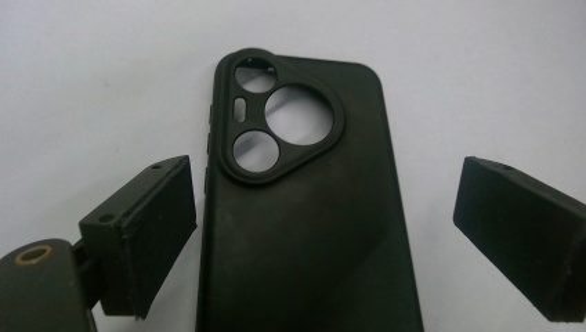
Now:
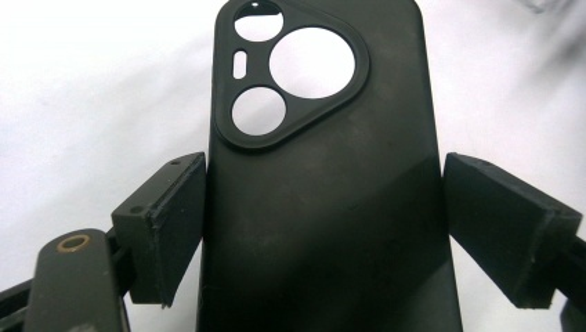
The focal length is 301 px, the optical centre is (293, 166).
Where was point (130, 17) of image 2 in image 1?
out of view
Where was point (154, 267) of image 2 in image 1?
on the gripper
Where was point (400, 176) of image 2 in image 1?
moved
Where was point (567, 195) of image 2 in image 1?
out of view
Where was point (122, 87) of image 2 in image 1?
[199, 70]
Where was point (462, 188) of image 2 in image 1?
on the gripper
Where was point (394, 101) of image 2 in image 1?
moved
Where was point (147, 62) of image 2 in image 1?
[227, 42]
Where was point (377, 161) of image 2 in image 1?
moved
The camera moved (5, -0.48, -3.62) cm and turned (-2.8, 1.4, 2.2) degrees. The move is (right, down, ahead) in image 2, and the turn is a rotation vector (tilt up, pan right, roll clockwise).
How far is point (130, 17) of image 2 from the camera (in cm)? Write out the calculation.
In image 1: out of view, so can't triangulate
Depth ≈ 19.0 cm
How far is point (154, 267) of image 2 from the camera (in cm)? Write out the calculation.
In image 1: it moves with the camera, so can't triangulate
Depth ≈ 6.5 cm
